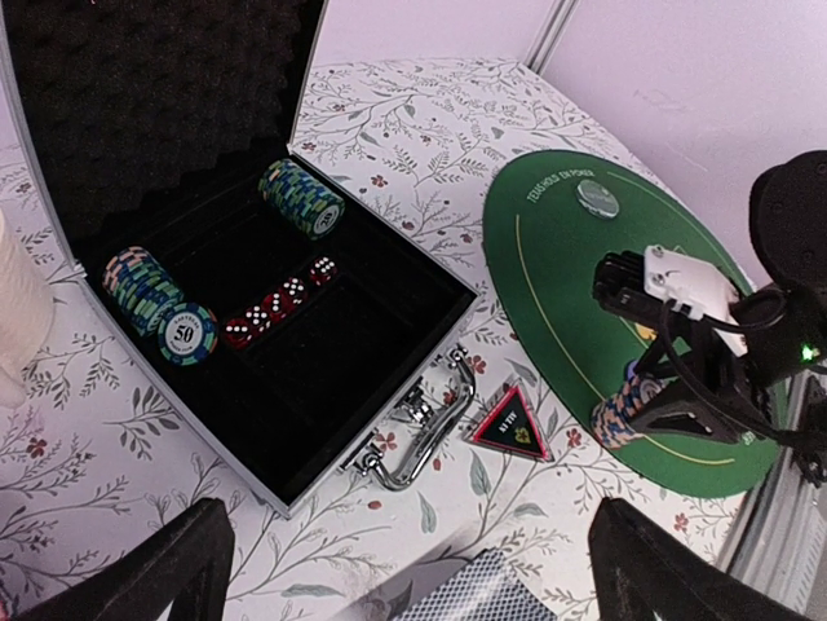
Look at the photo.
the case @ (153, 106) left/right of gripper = left
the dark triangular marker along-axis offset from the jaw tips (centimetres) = 16.8
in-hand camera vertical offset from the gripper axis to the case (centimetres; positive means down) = -10.1
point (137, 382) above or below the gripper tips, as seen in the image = above
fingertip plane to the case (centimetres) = 17.8
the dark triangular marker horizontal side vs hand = right
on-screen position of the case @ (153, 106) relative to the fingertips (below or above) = above
